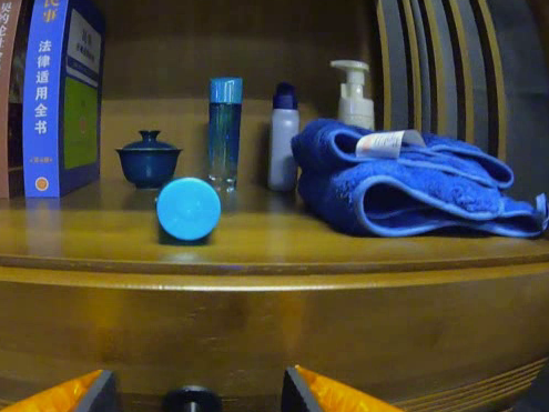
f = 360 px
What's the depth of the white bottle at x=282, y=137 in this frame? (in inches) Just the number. 15.6
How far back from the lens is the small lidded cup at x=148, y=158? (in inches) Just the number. 13.9
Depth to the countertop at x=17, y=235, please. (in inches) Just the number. 6.2
